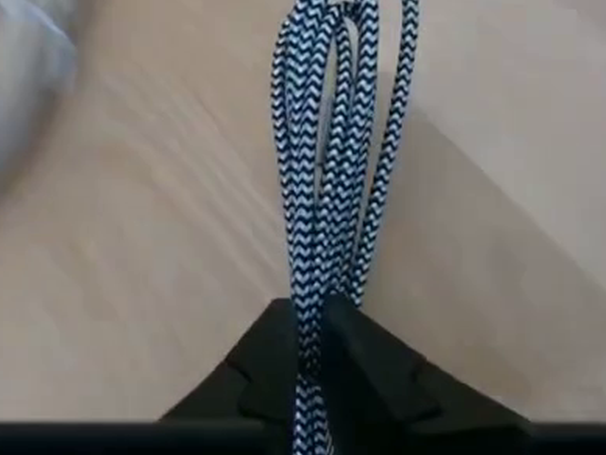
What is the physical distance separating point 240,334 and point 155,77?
3.69 inches

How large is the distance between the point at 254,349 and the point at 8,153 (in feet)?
0.50

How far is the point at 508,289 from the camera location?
0.430 feet

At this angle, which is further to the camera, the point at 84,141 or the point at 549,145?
the point at 84,141

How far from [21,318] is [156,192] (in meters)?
0.06

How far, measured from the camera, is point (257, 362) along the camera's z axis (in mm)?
72

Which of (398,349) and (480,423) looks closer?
(480,423)

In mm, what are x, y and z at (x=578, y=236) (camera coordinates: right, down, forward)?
(68, 2, 131)

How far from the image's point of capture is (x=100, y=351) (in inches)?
5.91

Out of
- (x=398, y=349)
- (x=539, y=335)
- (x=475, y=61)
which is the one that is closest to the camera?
(x=398, y=349)

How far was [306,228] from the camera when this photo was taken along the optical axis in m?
0.11

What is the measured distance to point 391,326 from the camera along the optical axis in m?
0.13

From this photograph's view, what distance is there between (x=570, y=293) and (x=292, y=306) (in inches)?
2.88

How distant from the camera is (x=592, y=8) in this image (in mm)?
144

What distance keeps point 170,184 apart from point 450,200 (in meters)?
0.09

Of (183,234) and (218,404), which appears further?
(183,234)

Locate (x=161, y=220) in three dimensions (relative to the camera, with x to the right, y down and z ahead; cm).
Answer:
(-4.5, -0.2, 15.6)

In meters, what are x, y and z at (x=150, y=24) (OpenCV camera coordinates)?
(-0.055, -0.073, 0.177)

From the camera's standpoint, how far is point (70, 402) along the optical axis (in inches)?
5.83

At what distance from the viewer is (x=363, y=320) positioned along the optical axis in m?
0.09

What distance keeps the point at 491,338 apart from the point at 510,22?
0.290 ft

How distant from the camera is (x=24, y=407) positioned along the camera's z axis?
151mm

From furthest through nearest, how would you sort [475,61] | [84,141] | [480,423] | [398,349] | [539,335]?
[84,141] → [475,61] → [539,335] → [398,349] → [480,423]
